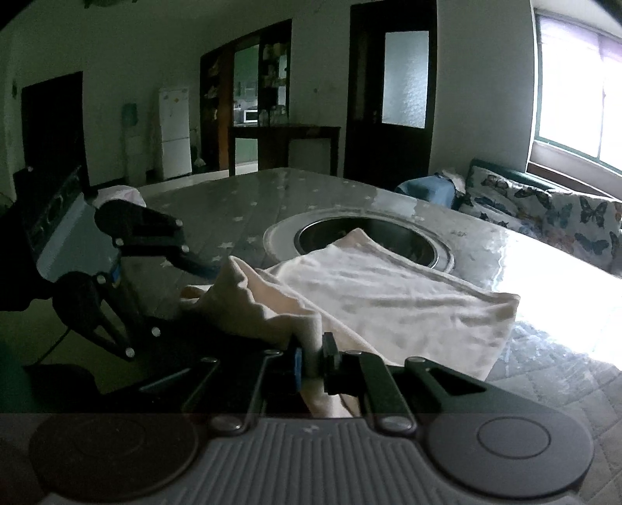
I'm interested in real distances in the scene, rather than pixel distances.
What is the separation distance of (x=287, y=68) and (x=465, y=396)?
341.1cm

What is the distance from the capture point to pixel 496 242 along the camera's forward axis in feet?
1.630

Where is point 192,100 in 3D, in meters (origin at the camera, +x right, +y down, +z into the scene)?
(-2.031, -2.867, 3.992)

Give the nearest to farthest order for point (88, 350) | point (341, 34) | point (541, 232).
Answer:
point (88, 350), point (541, 232), point (341, 34)

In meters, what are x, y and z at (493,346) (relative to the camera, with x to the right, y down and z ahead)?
(0.188, 0.081, 0.251)

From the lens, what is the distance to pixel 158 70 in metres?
3.341

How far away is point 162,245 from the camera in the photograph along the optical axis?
9.31 inches

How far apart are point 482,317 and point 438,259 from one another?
0.162m

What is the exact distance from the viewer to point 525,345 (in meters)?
0.249

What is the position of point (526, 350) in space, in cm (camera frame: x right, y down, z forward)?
(23.4, 9.0, 24.3)

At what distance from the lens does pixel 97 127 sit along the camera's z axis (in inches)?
122.77

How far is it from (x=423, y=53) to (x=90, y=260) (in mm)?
2853

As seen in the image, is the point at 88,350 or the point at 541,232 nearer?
the point at 88,350

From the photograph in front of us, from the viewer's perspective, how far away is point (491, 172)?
157.1cm

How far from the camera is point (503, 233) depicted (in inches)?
21.70

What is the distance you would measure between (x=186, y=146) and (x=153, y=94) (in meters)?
1.171

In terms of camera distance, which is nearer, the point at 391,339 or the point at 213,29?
the point at 391,339

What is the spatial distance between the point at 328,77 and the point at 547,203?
2.215m

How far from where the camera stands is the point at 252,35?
2766 mm

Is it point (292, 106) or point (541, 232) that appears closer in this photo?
point (541, 232)

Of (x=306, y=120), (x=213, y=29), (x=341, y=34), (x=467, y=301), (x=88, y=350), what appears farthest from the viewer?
(x=213, y=29)

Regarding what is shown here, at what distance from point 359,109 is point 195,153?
318.7 centimetres

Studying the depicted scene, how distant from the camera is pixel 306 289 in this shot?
1.076ft
